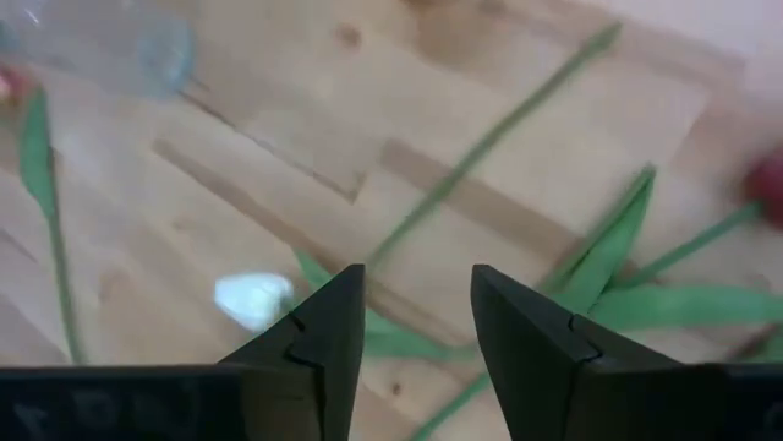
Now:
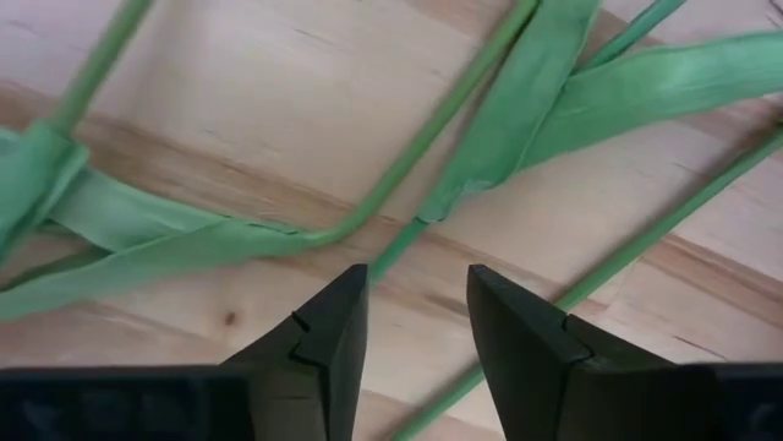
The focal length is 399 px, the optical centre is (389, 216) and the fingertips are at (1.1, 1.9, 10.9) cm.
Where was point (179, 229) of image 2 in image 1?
[386, 332]
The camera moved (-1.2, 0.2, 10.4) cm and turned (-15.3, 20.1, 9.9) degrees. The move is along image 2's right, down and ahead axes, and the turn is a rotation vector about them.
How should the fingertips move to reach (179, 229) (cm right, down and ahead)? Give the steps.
In image 1: (386, 332)
Lens distortion: small
Corrected for the turn = (386, 332) rotated by (15.3, -20.1, -9.9) degrees = (254, 236)
Disparity in x = 254 - 179 = 75 px
Pixels from centre = 254 - 389 = -135 px
Depth = (focal length * move right - pixels from centre * move ahead) / disparity = (399 * (-1.2) - (-135) * 10.4) / 75 = (-478.8 - (-1404)) / 75 = 925.2 / 75 = 12.3 cm
Right of the camera = (x - centre x) * depth / focal length = (179 - 389) * 12.3 / 399 = -6.5 cm
Down from the camera = (y - centre y) * depth / focal length = (229 - 216) * 12.3 / 399 = 0.4 cm
Offset = (right, down, depth) - fingertips = (-6.5, 0.4, 12.3) - (1.1, 1.9, 10.9) = (-7.6, -1.5, 1.4) cm
Would closing now pinch that exact spot? no
